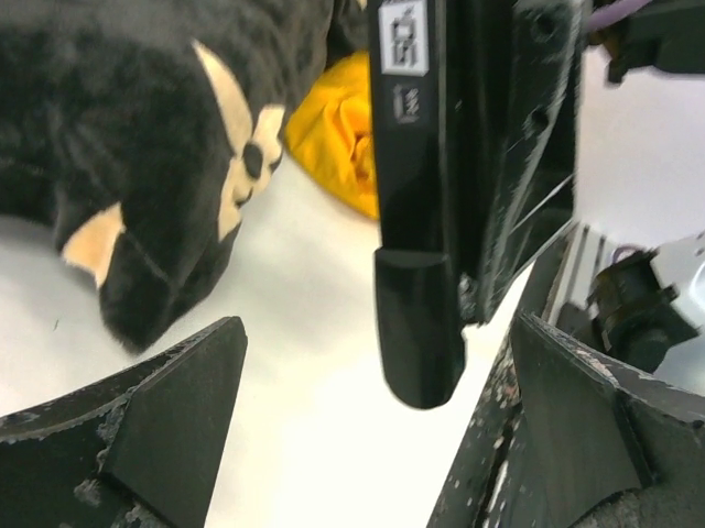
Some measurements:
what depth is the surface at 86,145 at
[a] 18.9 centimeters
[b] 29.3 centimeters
[b] 29.3 centimeters
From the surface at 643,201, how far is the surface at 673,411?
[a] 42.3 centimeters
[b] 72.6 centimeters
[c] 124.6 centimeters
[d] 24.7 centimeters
[b] 72.6 centimeters
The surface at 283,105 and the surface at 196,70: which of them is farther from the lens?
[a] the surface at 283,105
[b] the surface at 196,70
[a] the surface at 283,105
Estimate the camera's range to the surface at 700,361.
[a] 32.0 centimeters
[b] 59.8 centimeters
[b] 59.8 centimeters
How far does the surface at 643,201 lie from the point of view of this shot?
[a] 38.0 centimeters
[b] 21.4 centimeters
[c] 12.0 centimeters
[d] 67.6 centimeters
[d] 67.6 centimeters
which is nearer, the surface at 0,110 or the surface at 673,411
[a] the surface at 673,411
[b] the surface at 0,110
[a] the surface at 673,411
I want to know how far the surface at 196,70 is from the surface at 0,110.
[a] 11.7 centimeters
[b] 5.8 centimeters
[a] 11.7 centimeters
